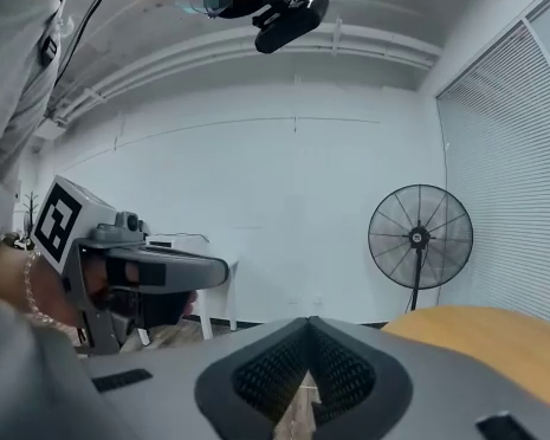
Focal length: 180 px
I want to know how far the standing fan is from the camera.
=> 3.6 ft.
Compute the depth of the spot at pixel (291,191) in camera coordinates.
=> 5.7 ft.
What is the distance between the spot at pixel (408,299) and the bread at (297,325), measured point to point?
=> Not in this picture.
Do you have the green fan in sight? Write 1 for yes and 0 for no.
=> 0
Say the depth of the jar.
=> Can't see any jar.
